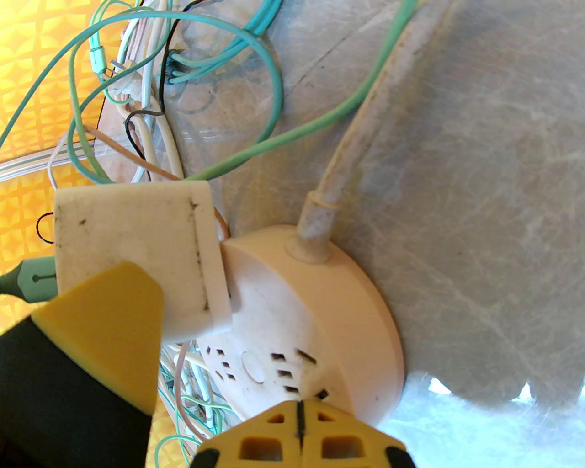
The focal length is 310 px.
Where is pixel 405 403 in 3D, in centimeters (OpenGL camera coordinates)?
(4.0, -5.5, -9.6)

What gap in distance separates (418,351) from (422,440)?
0.042 metres

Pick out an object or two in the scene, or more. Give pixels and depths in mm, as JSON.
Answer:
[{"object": "round cream plastic socket", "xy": [320, 310], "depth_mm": 81}, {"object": "cream rectangular plug", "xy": [133, 237], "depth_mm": 81}]

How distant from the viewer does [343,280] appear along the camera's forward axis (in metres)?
0.089

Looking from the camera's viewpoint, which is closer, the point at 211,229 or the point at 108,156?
the point at 211,229

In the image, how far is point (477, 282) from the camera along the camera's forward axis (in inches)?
2.76

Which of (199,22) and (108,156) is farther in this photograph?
(108,156)

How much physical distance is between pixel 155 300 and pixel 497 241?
0.091m

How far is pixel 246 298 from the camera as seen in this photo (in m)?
0.097

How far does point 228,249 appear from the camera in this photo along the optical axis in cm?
9.8

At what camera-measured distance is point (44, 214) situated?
0.486 metres

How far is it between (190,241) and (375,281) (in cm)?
5.9

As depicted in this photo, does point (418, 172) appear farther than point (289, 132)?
No

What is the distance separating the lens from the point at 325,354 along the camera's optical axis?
0.079 metres

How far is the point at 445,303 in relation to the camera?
0.258 feet

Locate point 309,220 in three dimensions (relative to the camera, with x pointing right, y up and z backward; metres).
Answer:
(0.004, 0.008, -0.085)

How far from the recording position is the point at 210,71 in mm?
124

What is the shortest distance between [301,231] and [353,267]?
0.021 metres
